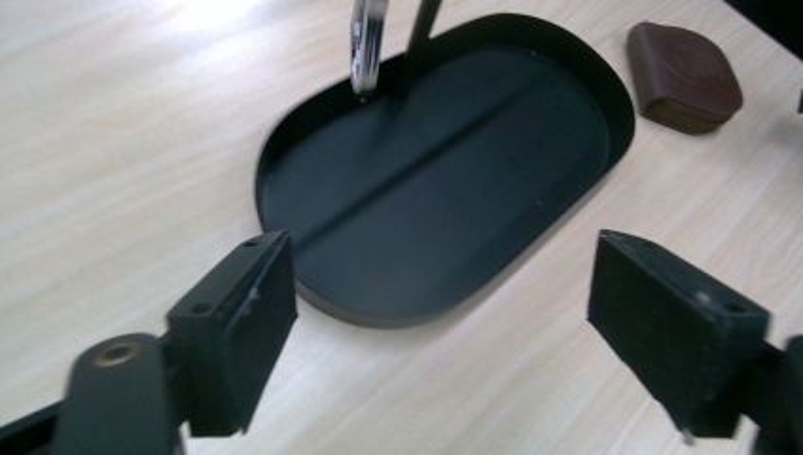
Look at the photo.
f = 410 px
Operator: will need to grip the brown pouch, how wide is it
Use inches.
Robot: 3.5 in
Operator: Camera-to-brown pouch range? Use inches.
Robot: 13.4 in
